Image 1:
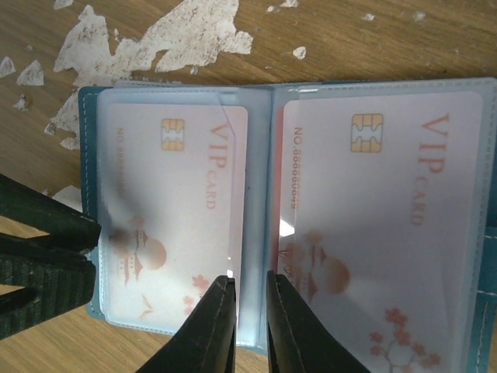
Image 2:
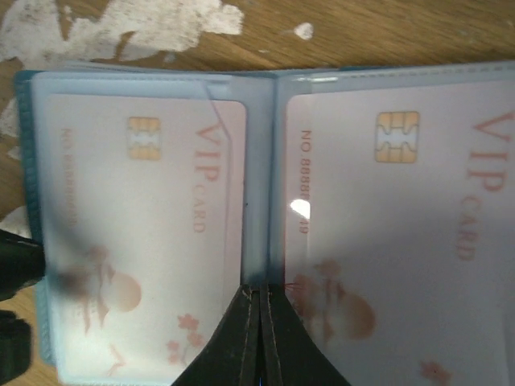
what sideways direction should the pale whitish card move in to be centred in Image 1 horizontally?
Left
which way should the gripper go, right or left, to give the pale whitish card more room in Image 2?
Right
